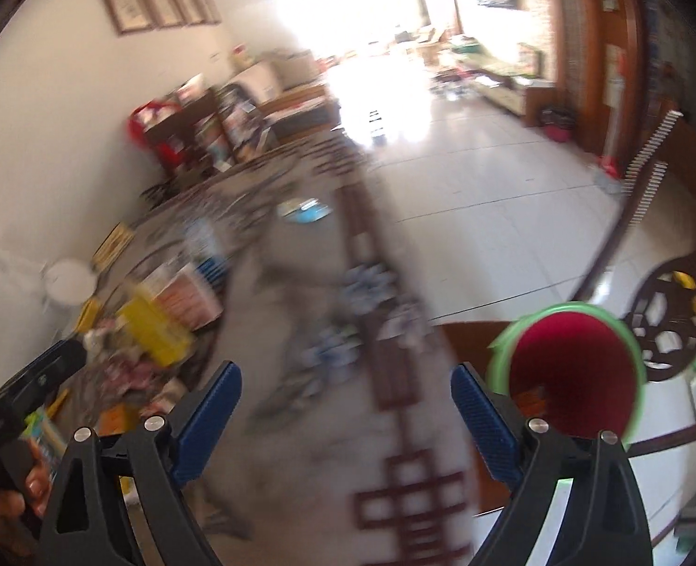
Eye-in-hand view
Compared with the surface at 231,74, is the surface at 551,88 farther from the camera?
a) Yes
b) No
b
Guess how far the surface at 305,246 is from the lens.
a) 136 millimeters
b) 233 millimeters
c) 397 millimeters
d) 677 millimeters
c
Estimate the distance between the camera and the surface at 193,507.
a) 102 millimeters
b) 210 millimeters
b
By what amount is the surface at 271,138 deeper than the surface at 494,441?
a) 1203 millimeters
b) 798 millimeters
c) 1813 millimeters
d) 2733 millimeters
c
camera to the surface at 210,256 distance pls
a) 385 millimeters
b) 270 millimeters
a
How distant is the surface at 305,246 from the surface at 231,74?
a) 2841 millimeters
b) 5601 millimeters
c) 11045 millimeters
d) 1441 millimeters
a
